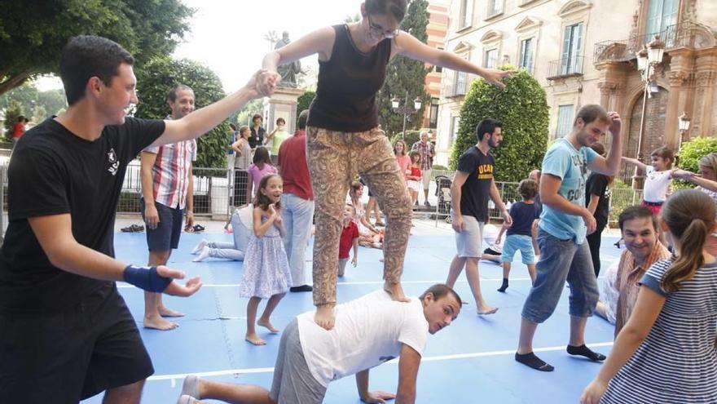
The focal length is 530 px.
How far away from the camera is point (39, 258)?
201 cm

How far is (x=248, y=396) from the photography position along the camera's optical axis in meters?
3.01

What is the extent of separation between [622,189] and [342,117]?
14.2m

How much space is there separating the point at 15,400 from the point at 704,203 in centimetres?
290

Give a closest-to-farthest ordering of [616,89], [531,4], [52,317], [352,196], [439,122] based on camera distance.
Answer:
1. [52,317]
2. [352,196]
3. [616,89]
4. [531,4]
5. [439,122]

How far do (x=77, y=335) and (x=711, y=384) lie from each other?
8.90ft

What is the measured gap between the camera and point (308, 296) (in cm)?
625

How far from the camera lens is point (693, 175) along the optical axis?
5.81 meters

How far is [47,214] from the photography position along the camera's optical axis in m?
1.87

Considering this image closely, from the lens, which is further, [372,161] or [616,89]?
[616,89]

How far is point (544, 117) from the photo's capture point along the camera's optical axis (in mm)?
17359

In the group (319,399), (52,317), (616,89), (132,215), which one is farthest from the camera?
(616,89)

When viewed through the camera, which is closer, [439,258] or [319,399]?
[319,399]

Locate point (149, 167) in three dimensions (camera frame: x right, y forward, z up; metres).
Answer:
(-1.81, 4.63, 0.30)

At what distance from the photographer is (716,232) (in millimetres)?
3027

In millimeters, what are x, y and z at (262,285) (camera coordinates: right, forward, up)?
(-825, 4594, -716)

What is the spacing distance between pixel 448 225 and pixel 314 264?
35.5ft

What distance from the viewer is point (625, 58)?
72.1 ft

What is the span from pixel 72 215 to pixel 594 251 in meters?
5.65

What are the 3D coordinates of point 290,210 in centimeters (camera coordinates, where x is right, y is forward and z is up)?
(-78, 613, -10)

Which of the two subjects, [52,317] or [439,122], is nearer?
[52,317]

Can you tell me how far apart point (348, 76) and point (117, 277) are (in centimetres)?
170

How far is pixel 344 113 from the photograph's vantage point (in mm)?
3051
